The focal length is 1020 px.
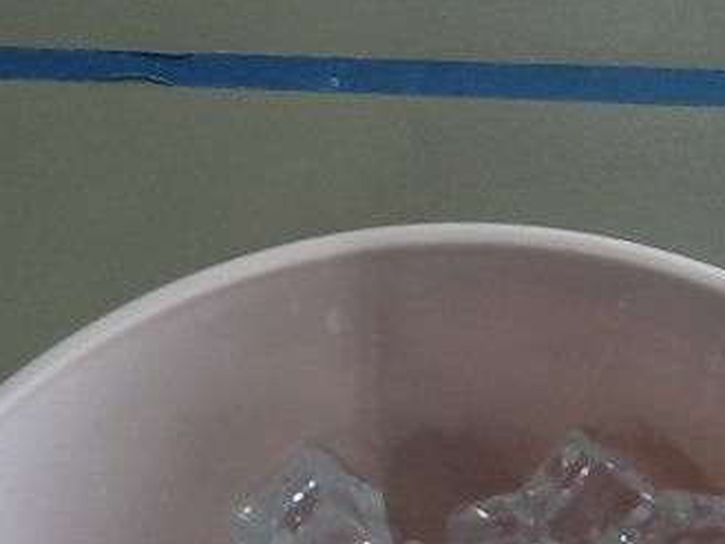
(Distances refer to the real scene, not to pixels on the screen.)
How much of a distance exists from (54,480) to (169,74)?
14.5cm

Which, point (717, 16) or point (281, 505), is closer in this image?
point (281, 505)

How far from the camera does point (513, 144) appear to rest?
0.844 feet

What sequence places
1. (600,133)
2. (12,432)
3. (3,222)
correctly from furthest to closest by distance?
(3,222) > (600,133) > (12,432)

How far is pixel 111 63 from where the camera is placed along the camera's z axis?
0.290m

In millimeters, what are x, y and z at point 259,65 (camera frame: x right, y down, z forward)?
(-27, -54, 280)

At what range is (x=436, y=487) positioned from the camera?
0.200 meters

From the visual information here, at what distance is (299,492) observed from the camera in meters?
0.197

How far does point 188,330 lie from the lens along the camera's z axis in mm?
160

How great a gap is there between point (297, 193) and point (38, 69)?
0.085m

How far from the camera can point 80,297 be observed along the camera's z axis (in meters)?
0.268

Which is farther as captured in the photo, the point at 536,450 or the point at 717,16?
the point at 717,16

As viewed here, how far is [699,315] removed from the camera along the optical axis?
0.479 feet

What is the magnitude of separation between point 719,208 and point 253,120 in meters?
0.121

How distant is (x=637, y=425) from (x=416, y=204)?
98 millimetres

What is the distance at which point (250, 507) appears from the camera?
197mm

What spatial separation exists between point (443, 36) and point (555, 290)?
13.5 centimetres

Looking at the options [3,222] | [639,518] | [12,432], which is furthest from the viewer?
[3,222]

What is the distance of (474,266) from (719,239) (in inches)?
4.33

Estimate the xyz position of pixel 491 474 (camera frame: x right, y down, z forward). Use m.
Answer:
(0.026, 0.040, 0.199)

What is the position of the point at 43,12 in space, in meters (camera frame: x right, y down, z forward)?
(-0.088, -0.072, 0.300)

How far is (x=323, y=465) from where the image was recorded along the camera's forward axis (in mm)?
198

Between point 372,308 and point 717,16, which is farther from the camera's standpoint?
point 717,16
